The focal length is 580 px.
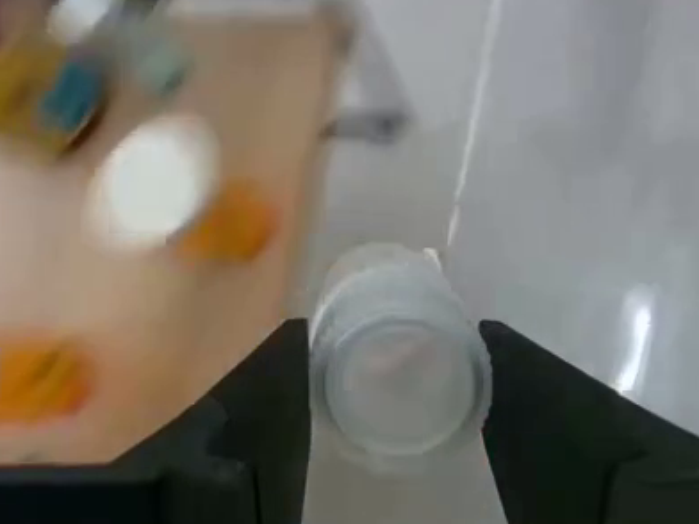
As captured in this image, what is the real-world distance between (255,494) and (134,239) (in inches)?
5.82

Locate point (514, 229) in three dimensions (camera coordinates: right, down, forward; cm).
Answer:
(9.2, -1.9, 32.4)

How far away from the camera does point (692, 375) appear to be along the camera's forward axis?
289 millimetres

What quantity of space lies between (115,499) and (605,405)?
2.31 inches

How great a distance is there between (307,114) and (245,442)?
0.216 m

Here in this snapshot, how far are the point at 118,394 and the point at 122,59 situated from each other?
0.501 ft

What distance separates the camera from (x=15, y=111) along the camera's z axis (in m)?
0.254

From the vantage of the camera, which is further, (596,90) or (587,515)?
(596,90)

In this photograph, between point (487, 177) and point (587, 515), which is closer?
point (587, 515)

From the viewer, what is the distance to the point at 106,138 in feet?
0.956

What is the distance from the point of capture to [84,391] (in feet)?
0.864

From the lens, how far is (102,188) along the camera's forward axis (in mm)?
200

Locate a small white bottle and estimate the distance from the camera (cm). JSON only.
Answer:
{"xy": [394, 366], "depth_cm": 8.9}

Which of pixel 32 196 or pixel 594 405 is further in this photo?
pixel 32 196

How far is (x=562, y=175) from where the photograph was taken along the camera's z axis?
0.323 meters

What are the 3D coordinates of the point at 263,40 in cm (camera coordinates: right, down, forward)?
(-4.2, -10.8, 27.7)

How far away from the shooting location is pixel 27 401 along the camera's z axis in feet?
0.810

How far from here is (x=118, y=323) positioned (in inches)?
10.47
